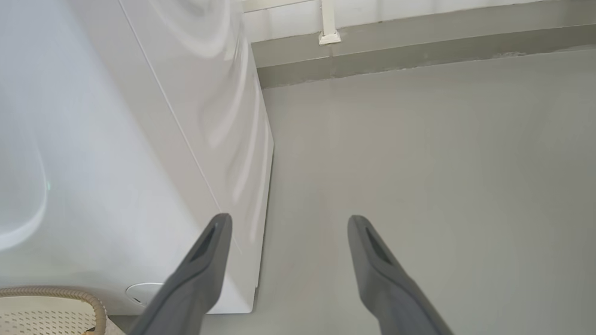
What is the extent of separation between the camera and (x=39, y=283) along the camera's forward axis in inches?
13.68

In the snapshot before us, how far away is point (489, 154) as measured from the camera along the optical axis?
0.562m

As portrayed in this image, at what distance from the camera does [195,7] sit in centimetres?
29.3

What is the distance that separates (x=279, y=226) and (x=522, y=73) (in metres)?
0.717

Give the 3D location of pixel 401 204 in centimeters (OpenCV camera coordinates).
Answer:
(17.7, 6.4, 50.9)

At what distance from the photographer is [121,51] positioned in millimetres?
176

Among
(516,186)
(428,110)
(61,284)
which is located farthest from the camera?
(428,110)

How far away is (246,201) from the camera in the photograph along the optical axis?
0.410 meters

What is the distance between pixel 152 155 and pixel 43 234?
0.595 feet

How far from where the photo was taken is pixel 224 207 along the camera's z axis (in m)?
0.322

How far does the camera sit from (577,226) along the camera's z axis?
426 millimetres

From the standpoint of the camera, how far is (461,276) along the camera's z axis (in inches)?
15.79

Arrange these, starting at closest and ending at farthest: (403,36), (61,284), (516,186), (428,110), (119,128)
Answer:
(119,128) → (61,284) → (516,186) → (428,110) → (403,36)

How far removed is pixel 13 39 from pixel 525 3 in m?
1.231

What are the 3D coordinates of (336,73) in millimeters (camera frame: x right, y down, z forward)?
(110, -270, 842)

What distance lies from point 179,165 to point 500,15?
3.381 ft

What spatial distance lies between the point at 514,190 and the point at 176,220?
1.722 ft

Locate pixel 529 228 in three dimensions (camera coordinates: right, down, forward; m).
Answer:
(0.343, 0.090, 0.438)

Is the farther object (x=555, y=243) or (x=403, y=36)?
(x=403, y=36)

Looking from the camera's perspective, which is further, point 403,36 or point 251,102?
point 403,36

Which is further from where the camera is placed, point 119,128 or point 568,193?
point 568,193

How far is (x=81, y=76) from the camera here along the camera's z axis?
0.162m

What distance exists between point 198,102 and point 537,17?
3.282 feet
